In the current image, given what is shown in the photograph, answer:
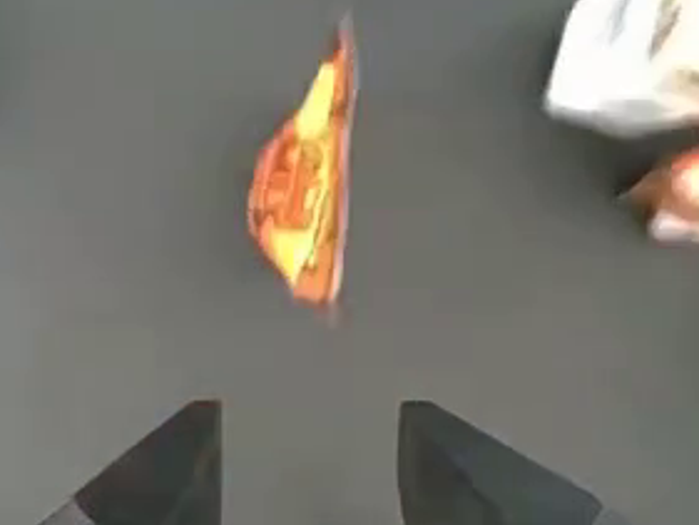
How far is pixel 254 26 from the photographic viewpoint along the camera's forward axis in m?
0.32

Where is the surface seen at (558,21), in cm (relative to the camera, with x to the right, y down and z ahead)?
(8.4, -9.8, 34.9)

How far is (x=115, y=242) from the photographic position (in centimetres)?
31.1

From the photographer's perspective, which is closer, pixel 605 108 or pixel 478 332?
pixel 605 108

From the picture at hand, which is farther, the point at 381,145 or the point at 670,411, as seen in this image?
the point at 670,411

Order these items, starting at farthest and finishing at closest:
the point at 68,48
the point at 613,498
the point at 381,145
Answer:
the point at 613,498 > the point at 381,145 > the point at 68,48

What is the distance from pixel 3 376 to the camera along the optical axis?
0.992ft

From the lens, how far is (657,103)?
0.30 meters

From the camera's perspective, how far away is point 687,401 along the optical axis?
36.8cm

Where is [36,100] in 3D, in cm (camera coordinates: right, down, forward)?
(-12.2, -6.3, 30.3)

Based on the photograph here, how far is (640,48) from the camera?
0.923 feet

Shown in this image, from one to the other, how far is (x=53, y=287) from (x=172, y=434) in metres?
0.24

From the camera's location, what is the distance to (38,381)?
305mm

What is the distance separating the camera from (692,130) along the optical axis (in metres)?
0.36

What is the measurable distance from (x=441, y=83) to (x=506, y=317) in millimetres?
100

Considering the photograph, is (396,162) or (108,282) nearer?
(108,282)

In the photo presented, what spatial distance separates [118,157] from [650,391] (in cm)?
24.5

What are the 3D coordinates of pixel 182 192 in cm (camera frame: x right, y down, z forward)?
(-6.7, -2.8, 31.6)

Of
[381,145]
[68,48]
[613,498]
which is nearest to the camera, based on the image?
[68,48]

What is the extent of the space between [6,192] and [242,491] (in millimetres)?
153

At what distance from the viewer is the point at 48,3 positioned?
303mm

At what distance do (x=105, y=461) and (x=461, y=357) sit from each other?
153 mm

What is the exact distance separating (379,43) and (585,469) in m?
0.20
